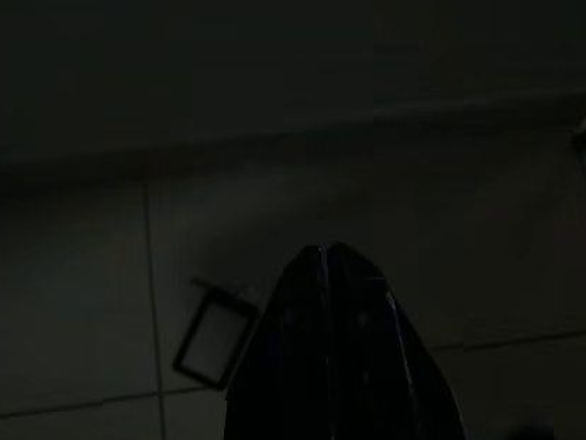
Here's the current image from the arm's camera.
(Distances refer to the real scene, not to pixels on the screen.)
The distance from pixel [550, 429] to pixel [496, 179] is 32 centimeters.
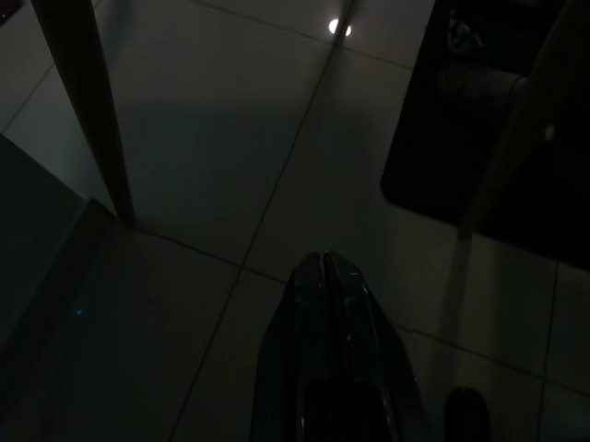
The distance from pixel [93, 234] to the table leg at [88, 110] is 33 centimeters.
